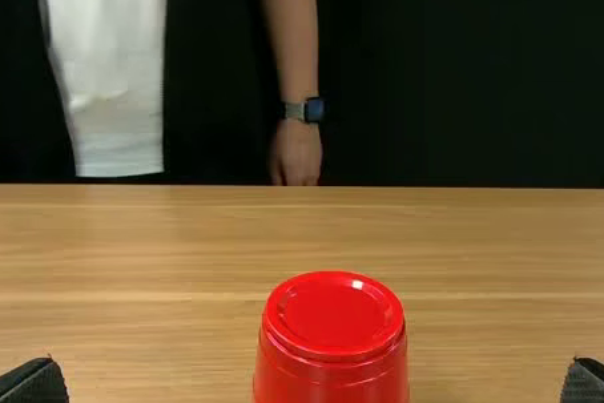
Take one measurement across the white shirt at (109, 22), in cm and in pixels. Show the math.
Actual span ~ 14.4 cm
Opposite edges: (45, 32), (163, 14)
Span in pixels = sqrt((163 - 45)**2 + (32 - 14)**2) = 119 px
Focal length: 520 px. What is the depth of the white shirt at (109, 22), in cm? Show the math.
Depth = focal length * actual span / span in pixels = 520 * 14.4 / 119 = 62.9 cm
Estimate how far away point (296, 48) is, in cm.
65.9
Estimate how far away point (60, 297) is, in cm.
42.1
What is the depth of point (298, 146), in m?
0.675
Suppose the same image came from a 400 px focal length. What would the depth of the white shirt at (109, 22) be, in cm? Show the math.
Depth = focal length * actual span / span in pixels = 400 * 14.4 / 119 = 48.4 cm
